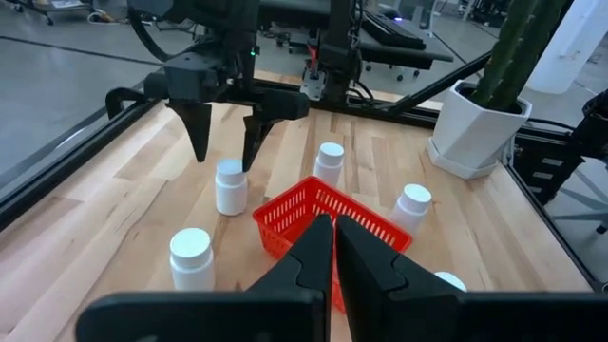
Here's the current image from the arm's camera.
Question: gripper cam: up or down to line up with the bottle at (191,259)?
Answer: Should be down.

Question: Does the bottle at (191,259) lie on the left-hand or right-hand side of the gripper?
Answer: It's left for the bottle at (191,259).

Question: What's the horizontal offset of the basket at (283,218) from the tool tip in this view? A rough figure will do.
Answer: 40 mm to the left, more or less.

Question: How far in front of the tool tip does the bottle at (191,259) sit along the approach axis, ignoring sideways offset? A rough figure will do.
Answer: That'd be 136 mm.

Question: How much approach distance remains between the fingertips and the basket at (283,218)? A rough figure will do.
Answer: Roughly 250 mm.

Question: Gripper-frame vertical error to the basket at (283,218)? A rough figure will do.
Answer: Shift 130 mm down.

